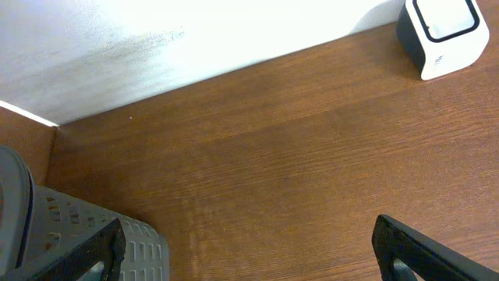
[INFO] axial distance tip to the grey basket at <65, 215>: 4.3 in
[INFO] the grey basket at <65, 215> left-right relation to gripper: Left
